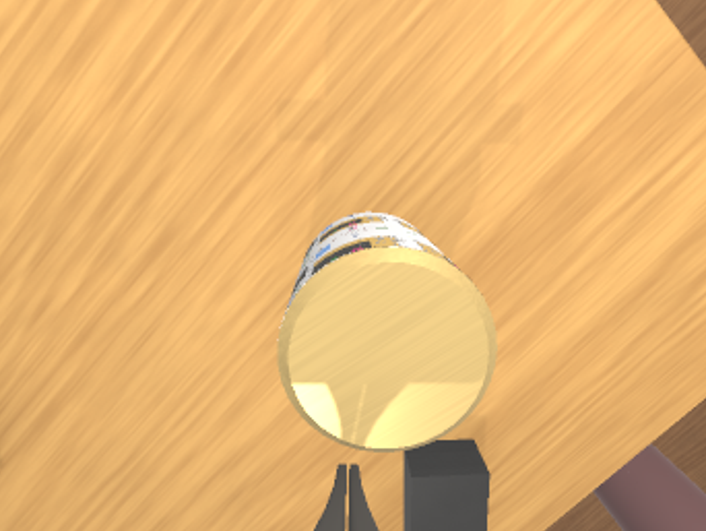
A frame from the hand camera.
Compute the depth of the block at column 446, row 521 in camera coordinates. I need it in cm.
I'd estimate 26.2 cm.

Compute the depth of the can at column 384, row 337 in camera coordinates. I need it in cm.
I'd estimate 16.0 cm.

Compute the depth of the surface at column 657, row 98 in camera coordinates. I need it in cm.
I'd estimate 25.4 cm.

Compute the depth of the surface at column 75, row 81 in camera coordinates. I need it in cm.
I'd estimate 24.7 cm.

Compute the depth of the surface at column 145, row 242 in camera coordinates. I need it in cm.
I'd estimate 26.2 cm.

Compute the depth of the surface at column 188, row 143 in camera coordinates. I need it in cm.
I'd estimate 25.3 cm.

